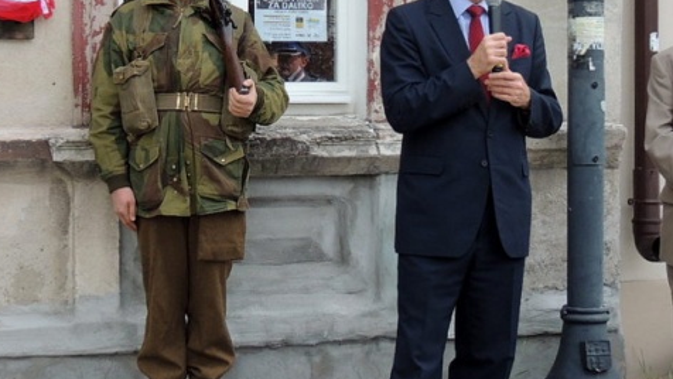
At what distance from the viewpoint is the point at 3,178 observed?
7045 millimetres

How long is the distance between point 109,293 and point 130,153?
772 mm

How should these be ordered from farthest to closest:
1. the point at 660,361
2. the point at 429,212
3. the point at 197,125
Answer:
the point at 660,361, the point at 197,125, the point at 429,212

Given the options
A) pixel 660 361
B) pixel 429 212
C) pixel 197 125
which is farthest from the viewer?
pixel 660 361

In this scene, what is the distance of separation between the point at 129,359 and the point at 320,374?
0.86 m

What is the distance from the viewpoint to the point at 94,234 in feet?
23.6

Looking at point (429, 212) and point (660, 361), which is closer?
point (429, 212)

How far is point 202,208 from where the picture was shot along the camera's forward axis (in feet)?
21.9

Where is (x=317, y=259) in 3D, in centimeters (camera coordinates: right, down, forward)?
(-9, 31, 764)

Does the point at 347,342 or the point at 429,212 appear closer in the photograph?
the point at 429,212

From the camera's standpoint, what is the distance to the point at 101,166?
6.74m

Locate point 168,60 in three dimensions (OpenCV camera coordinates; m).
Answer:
(-0.66, -0.51, 6.69)

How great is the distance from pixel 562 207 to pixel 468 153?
2.29 m

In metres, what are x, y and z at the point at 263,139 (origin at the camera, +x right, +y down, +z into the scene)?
(-0.31, -0.21, 7.31)

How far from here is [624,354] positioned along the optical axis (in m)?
8.06

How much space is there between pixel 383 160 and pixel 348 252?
1.46ft

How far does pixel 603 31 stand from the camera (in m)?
7.57

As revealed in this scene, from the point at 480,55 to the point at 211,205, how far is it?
1.68m

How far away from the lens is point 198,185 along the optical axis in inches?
263

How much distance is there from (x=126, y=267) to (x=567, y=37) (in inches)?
88.1

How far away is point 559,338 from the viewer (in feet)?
25.8

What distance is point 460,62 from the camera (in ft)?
18.5
